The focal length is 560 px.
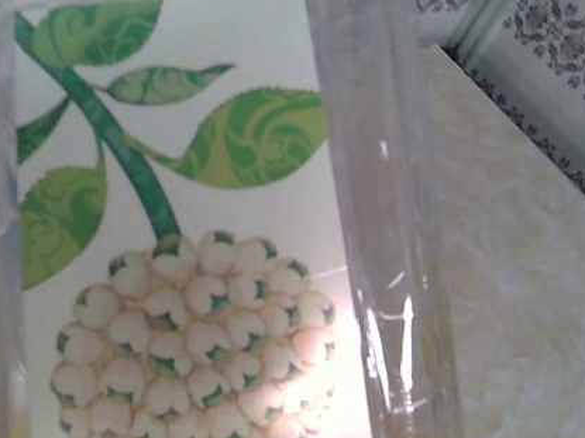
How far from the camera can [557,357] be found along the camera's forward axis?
483mm

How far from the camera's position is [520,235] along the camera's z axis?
0.568 metres

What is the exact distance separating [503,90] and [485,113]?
0.385 feet

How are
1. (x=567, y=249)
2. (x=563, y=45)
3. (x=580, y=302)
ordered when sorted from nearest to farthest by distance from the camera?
(x=580, y=302), (x=567, y=249), (x=563, y=45)

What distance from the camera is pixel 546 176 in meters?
0.645

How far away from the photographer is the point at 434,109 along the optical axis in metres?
0.662

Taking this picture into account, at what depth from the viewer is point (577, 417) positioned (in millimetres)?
450

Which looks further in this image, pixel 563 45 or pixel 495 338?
pixel 563 45

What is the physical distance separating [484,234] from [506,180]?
0.314 feet

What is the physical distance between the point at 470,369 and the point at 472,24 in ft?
1.656

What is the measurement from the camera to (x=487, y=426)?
1.375ft

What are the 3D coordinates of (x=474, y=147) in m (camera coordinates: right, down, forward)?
(0.198, -0.078, 0.638)

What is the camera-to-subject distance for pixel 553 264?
55.7 cm

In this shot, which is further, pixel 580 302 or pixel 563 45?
pixel 563 45

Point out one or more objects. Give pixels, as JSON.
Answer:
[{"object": "clear bottle", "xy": [202, 264]}]

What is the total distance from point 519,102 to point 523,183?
19.2cm

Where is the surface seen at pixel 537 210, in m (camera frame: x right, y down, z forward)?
(0.251, -0.008, 0.601)

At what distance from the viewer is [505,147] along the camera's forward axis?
2.150 feet
